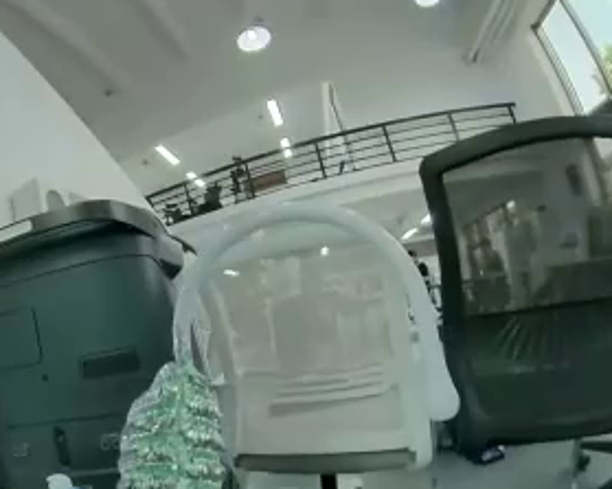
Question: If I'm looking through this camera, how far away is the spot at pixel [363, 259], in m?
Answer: 0.699

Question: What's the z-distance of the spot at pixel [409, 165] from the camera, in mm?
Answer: 5890

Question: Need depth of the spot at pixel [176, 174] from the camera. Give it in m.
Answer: 6.227

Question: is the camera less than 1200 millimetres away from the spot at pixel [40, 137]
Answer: no

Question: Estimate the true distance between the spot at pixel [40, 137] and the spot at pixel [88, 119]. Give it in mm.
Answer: 3825

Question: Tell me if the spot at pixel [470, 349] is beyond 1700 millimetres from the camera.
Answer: no

